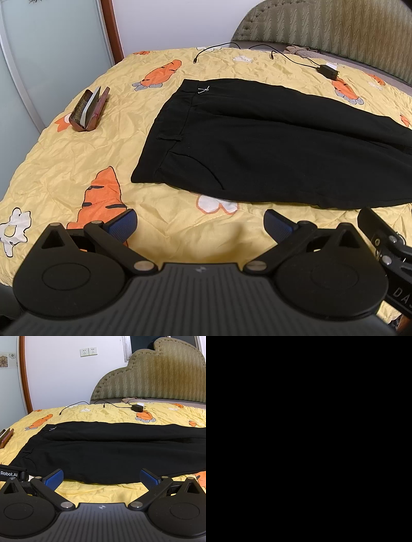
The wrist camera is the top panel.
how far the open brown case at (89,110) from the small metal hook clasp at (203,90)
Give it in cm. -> 26.6 cm
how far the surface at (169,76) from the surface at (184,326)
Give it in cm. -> 57.1 cm
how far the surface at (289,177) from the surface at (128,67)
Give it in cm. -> 65.1 cm
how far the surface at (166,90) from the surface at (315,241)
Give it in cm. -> 46.1 cm
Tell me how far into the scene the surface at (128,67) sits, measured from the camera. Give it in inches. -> 23.6 in
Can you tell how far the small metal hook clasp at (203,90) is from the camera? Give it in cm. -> 42.3 cm
